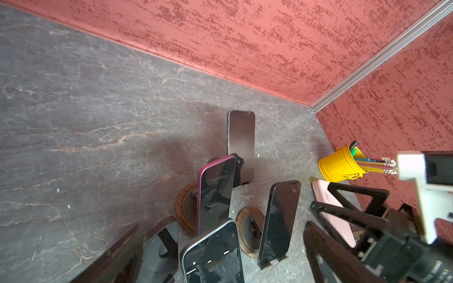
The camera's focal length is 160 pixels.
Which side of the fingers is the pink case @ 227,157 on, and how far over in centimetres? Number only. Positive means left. -0.6
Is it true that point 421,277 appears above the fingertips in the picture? no
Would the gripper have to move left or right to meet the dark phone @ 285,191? right
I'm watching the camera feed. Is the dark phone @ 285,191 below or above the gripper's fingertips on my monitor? above
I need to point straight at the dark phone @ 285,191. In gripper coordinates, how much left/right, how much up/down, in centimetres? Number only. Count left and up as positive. -10.6, -10.7
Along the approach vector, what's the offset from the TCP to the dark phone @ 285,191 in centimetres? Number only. 14.4
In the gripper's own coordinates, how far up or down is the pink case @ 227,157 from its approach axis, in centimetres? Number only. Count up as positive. -4.5
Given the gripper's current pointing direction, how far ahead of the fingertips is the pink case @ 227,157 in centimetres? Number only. 14.8
